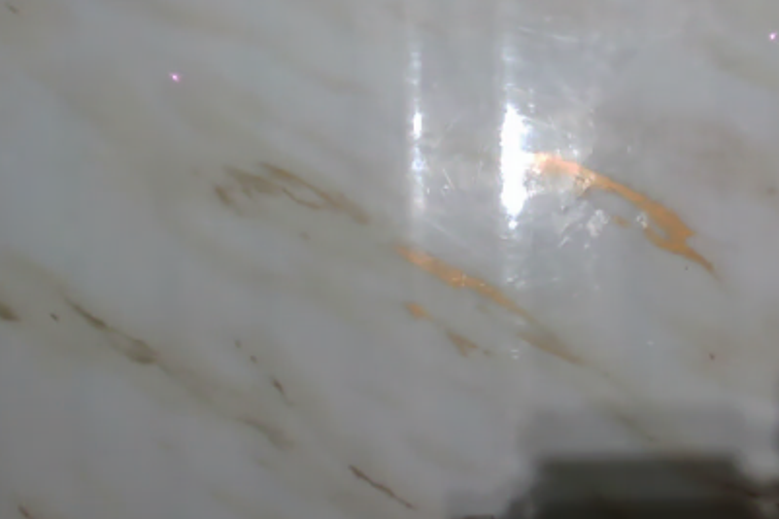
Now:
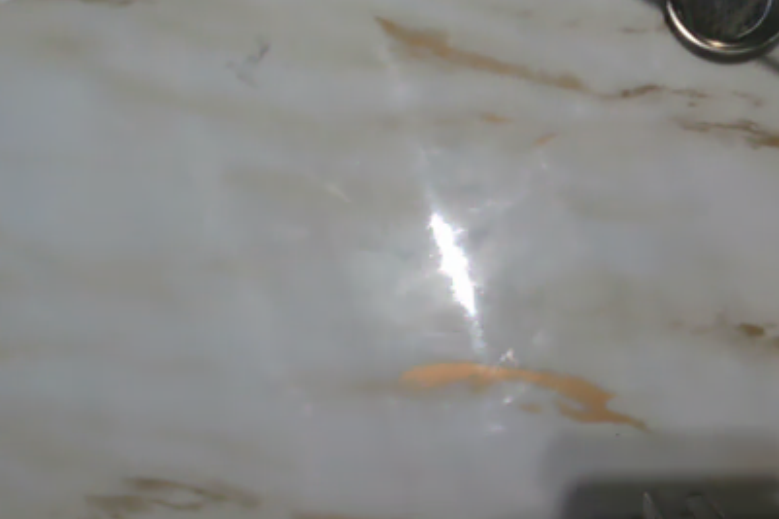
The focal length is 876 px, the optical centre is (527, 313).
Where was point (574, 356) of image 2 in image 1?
[672, 190]
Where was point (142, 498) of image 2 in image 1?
[267, 188]
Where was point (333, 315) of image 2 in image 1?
[475, 85]
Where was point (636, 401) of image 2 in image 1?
[712, 246]
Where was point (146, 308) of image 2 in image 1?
[318, 25]
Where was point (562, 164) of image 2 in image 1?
[719, 17]
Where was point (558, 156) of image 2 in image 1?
[718, 8]
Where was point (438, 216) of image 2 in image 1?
[592, 28]
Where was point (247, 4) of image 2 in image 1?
out of view
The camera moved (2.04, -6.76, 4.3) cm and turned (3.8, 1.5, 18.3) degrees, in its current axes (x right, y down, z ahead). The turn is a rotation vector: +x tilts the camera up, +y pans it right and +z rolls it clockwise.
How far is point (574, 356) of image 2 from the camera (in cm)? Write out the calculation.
Match in image 1: (672, 190)
Lens distortion: small
With the camera's turn undone = (672, 190) rotated by (-3.8, -1.5, -18.3) degrees = (612, 213)
Disparity in y = 213 − 356 = -143 px
Pixels from centre = 213 − 313 = -100 px
Depth = (focal length × move down − pixels from centre × move ahead) / disparity = (876 × (-6.76) − (-100) × 4.3) / (-143) = (-5921.76 − (-430)) / (-143) = -5491.76 / (-143) = 38.4 cm
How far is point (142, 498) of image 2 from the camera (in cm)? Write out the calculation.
Match in image 1: (267, 188)
Lens distortion: small
With the camera's turn undone = (267, 188) rotated by (-3.8, -1.5, -18.3) degrees = (226, 337)
Disparity in y = 337 − 498 = -161 px
Pixels from centre = 337 − 313 = 24 px
Depth = (focal length × move down − pixels from centre × move ahead) / disparity = (876 × (-6.76) − 24 × 4.3) / (-161) = (-5921.76 − 103.2) / (-161) = -6024.96 / (-161) = 37.4 cm
